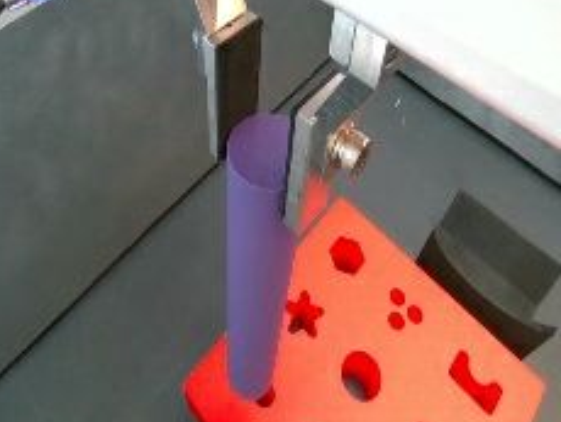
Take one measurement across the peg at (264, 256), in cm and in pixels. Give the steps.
Real size: about 3.1 cm
Endpoints: (228, 256), (291, 256)
Size in pixels = 291 - 228 = 63 px
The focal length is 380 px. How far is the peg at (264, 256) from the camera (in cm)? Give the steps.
Distance = focal length * real size / size in pixels = 380 * 3.1 / 63 = 18.7 cm
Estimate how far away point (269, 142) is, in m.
0.16
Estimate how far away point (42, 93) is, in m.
0.39
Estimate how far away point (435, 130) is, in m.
0.54
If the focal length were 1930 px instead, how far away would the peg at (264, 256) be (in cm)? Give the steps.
Distance = focal length * real size / size in pixels = 1930 * 3.1 / 63 = 95.0 cm
